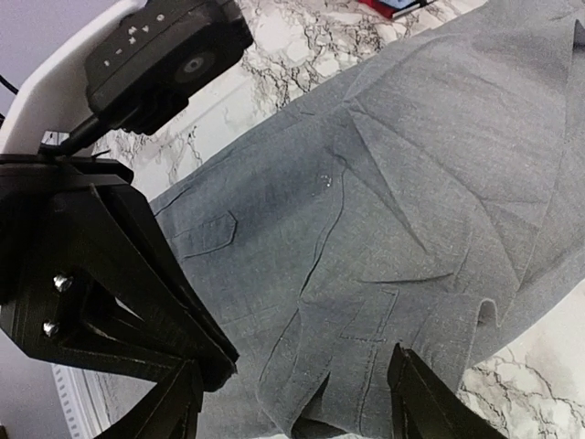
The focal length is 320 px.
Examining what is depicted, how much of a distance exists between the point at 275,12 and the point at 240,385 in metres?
0.384

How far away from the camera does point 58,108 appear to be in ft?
0.278

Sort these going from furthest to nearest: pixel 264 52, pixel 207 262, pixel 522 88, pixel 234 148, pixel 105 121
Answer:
pixel 264 52 > pixel 234 148 > pixel 207 262 > pixel 522 88 > pixel 105 121

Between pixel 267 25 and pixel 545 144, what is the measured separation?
0.306 metres

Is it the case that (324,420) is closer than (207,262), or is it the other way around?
(324,420)

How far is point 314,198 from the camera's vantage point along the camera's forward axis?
23.0cm

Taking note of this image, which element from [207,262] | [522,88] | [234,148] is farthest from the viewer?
[234,148]

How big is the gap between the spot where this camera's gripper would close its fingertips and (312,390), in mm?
56

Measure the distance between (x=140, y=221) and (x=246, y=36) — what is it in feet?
0.242

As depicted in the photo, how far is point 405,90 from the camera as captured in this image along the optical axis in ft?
0.643

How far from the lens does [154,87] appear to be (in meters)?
0.086

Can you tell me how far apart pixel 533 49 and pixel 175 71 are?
243mm

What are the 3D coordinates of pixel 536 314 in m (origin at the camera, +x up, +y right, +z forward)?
(-0.059, 0.154, 0.144)

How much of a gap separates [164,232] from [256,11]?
0.944 feet

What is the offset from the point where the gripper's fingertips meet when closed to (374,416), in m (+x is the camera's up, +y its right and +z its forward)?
(-0.032, 0.036, 0.017)

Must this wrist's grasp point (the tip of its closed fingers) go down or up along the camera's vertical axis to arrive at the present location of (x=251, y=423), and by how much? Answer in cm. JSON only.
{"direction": "down", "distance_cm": 9.5}

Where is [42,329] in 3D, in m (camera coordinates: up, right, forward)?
(-0.039, -0.083, 0.081)

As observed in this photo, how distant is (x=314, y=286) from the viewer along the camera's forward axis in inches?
8.18

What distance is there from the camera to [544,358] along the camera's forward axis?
0.450ft

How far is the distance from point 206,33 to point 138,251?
0.068 metres

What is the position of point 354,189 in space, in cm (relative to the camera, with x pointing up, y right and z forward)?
(1.9, 4.9, 21.9)

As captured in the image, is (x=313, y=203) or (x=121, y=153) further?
(x=121, y=153)

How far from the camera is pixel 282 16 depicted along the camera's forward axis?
31.3 centimetres

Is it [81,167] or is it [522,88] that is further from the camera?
[522,88]

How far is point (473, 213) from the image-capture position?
0.572 ft

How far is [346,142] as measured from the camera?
226 millimetres

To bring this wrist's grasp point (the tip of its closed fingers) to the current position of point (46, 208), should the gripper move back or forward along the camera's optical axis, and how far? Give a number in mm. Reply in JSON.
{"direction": "back", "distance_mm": 21}
